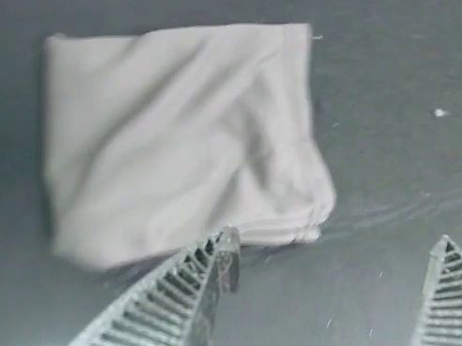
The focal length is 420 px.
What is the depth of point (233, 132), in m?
0.298
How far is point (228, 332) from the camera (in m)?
0.301
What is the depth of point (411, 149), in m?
0.338
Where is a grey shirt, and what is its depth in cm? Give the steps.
Location: (180, 131)
Edges: (45, 156), (312, 123)
Size in the image = sqrt((312 - 45)**2 + (156 - 123)**2) = 269 px
Physical size ~ 19.1 cm
Distance from the camera = focal length * physical size / size in the image = 420 * 19.1 / 269 = 29.8 cm
